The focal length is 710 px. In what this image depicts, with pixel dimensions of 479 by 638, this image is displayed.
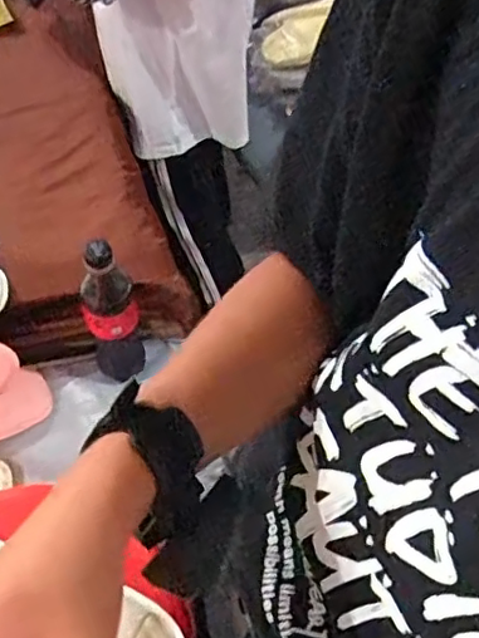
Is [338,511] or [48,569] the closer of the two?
[48,569]

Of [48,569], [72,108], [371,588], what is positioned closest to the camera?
[48,569]

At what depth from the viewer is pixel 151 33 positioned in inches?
41.04

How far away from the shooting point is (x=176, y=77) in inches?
43.72

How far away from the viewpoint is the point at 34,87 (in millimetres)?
1071

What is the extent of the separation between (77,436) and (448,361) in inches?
26.25

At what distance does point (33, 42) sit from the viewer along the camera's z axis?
3.736ft

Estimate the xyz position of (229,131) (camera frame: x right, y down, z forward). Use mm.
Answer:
(-18, -311, 1196)

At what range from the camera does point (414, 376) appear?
317mm

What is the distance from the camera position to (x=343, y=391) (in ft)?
1.229

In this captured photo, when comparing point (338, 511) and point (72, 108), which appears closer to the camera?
point (338, 511)

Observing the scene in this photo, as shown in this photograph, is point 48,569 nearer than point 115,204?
Yes

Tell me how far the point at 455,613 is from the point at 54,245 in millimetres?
722

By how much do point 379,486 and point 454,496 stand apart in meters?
0.057

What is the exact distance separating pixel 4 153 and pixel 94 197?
0.141m

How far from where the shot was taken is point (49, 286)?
88.2 centimetres

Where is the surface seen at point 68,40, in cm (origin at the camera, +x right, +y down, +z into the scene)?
(-27.5, -44.3, 114.3)

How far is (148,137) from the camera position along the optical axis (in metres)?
1.147

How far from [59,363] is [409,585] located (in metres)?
0.659

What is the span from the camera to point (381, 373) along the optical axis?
337 millimetres

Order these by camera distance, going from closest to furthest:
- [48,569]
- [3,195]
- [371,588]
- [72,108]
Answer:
[48,569], [371,588], [3,195], [72,108]

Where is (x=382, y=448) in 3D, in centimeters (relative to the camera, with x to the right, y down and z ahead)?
(7.1, 6.6, 35.5)

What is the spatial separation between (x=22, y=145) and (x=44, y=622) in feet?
2.679
